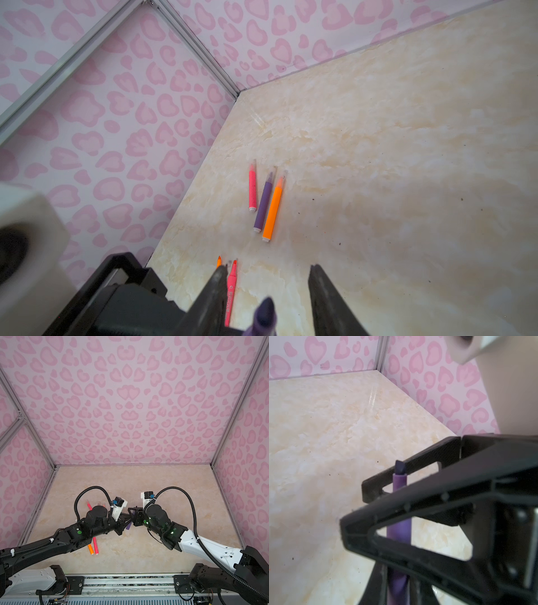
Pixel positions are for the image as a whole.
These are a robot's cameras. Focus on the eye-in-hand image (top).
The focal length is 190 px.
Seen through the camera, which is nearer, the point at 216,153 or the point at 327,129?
the point at 327,129

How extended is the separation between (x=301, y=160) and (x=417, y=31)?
0.332m

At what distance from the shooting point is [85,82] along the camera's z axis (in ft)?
1.643

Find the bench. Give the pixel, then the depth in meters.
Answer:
(408, 174), 0.260 meters

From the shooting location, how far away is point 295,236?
1.033 ft

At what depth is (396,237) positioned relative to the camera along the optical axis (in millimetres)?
234

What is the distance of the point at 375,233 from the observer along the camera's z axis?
25.0 centimetres

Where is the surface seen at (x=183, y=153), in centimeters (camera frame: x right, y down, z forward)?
(-31.1, -5.1, 69.2)

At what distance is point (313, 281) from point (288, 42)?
1.994 ft

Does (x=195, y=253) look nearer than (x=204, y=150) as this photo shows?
Yes

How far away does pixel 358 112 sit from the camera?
1.189 feet

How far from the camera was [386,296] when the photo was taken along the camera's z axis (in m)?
0.214

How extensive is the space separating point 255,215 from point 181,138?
456 millimetres

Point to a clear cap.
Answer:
(273, 172)

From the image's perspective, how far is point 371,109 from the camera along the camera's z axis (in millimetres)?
349

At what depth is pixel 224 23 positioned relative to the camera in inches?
22.83

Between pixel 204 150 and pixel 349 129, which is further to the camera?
pixel 204 150

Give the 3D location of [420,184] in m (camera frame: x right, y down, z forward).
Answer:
(0.200, 0.019, 0.247)

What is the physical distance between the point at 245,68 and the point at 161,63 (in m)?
0.277
